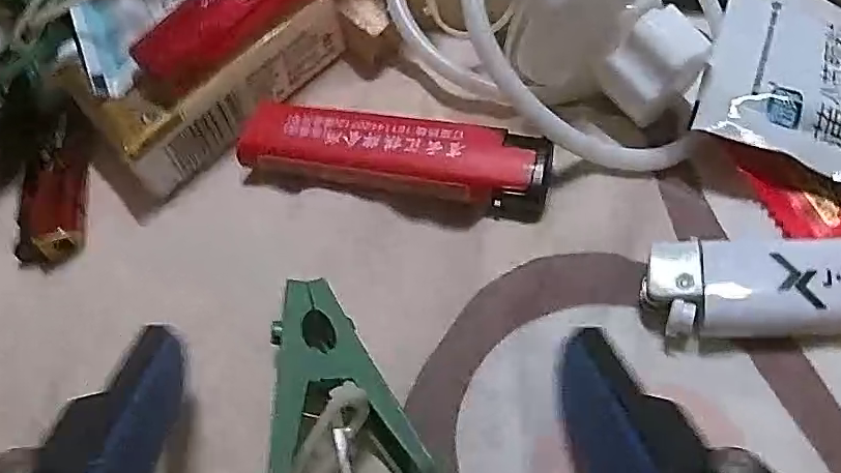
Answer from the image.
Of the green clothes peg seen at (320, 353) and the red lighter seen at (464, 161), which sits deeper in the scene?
the red lighter

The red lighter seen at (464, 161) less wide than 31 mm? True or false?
true

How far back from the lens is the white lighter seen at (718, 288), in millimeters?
approx. 115 mm

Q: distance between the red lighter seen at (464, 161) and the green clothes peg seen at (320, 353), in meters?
approx. 0.05 m

